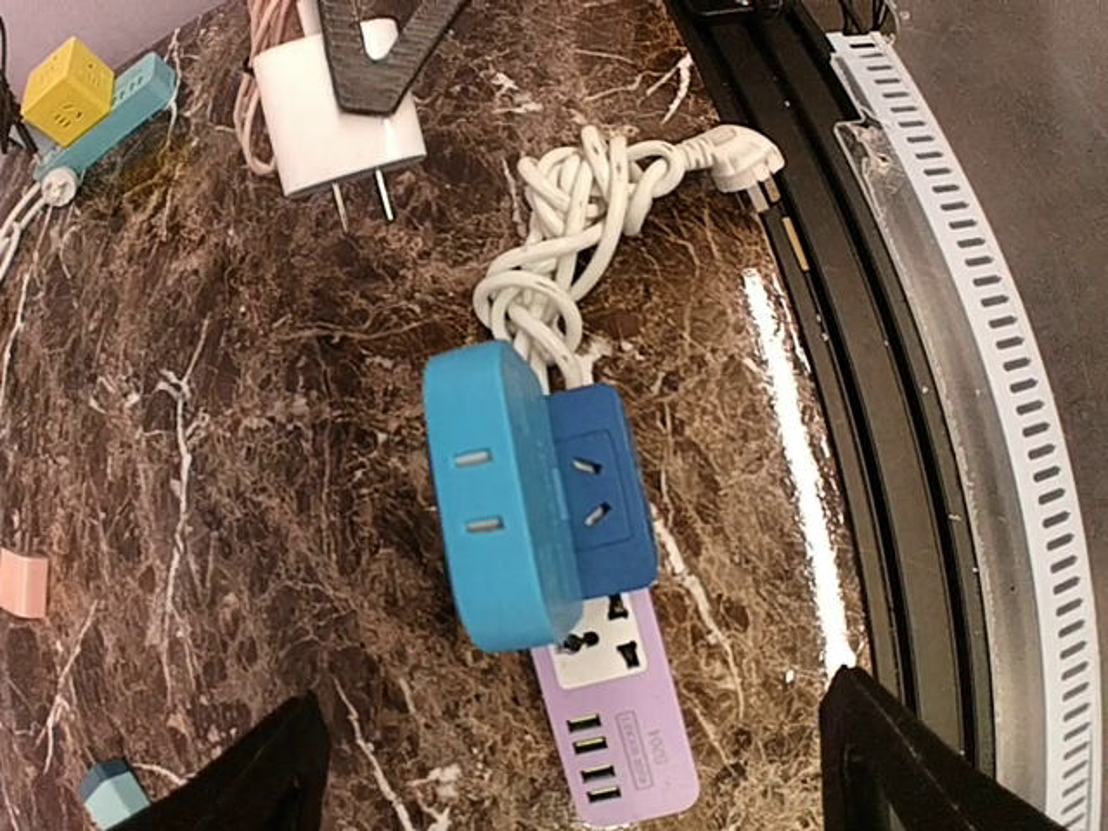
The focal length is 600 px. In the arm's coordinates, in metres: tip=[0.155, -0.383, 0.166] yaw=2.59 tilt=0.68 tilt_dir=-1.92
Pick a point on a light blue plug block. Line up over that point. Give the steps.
Light blue plug block: at (494, 459)
Where the gripper would land: (606, 641)
Error right in the image ≈ -0.011 m
Error up in the image ≈ 0.050 m
Image right, in the arm's axes = (cos(yaw), sin(yaw)) = (cos(2.59), sin(2.59)) = (-0.852, 0.524)
Image up, in the arm's axes = (-sin(yaw), cos(yaw)) = (-0.524, -0.852)
Move = error right × image right + error up × image up = -0.011 × (-0.852, 0.524) + 0.050 × (-0.524, -0.852) = (-0.017, -0.048) m
New position = tip + move = (0.155, -0.383) + (-0.017, -0.048) = (0.138, -0.431) m
Distance to move = √((-0.017)² + (-0.048)²) = 0.051 m
Lined up before the move (within 0.02 m)? 0.051 ≥ 0.02, so no
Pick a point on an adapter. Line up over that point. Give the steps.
Adapter: at (613, 708)
Where the gripper would land: (606, 641)
Error right in the image ≈ 0.002 m
Error up in the image ≈ -0.026 m
Image right, in the arm's axes = (cos(yaw), sin(yaw)) = (cos(2.59), sin(2.59)) = (-0.852, 0.524)
Image up, in the arm's axes = (-sin(yaw), cos(yaw)) = (-0.524, -0.852)
Move = error right × image right + error up × image up = 0.002 × (-0.852, 0.524) + (-0.026) × (-0.524, -0.852) = (0.012, 0.023) m
New position = tip + move = (0.155, -0.383) + (0.012, 0.023) = (0.167, -0.360) m
Distance to move = √(0.012² + 0.023²) = 0.026 m
Lined up before the move (within 0.02 m)? 0.026 ≥ 0.02, so no
